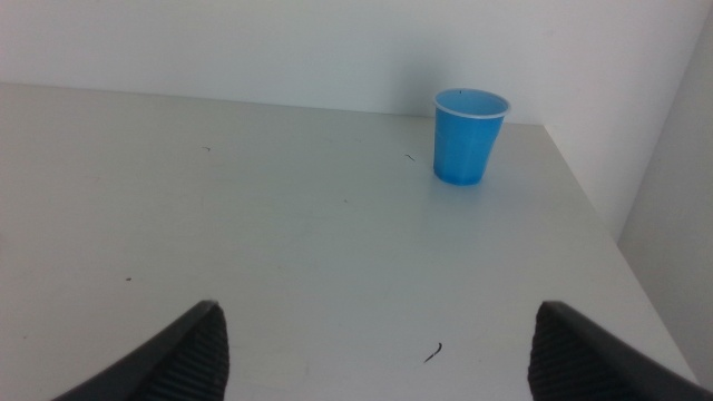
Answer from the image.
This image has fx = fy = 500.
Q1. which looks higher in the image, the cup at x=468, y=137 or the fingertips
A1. The cup at x=468, y=137

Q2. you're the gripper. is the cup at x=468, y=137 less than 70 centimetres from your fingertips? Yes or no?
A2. Yes

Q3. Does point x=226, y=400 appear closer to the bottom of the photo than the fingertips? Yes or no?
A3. Yes

